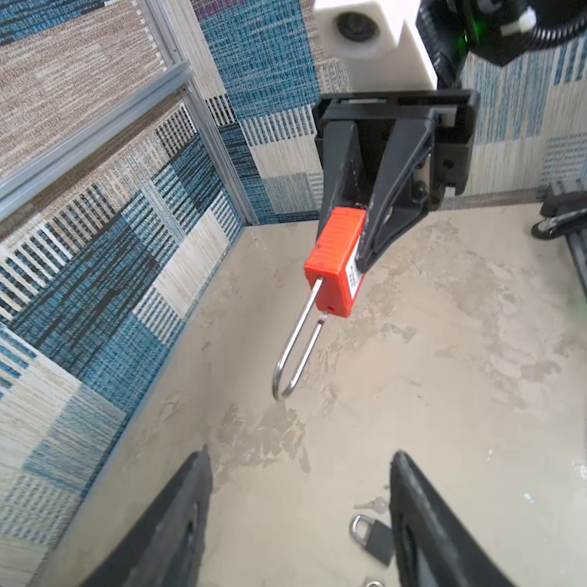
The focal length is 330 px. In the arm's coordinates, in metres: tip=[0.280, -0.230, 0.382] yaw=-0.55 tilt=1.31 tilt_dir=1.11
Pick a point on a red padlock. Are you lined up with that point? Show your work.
Red padlock: at (333, 259)
Spot straight below the gripper: below the image
Offset right in the image ≈ 0.017 m
Offset up in the image ≈ 0.096 m
Image right, in the arm's axes = (cos(yaw), sin(yaw)) = (cos(-0.55), sin(-0.55)) = (0.853, -0.523)
Image up, in the arm's axes = (-sin(yaw), cos(yaw)) = (0.523, 0.853)
Move = offset right × image right + offset up × image up = 0.017 × (0.853, -0.523) + 0.096 × (0.523, 0.853) = (0.065, 0.073) m
New position = tip + move = (0.280, -0.230) + (0.065, 0.073) = (0.345, -0.157) m
Distance to move = √(0.065² + 0.073²) = 0.098 m
Lined up (within 0.02 m)? 0.098 ≥ 0.02, so no
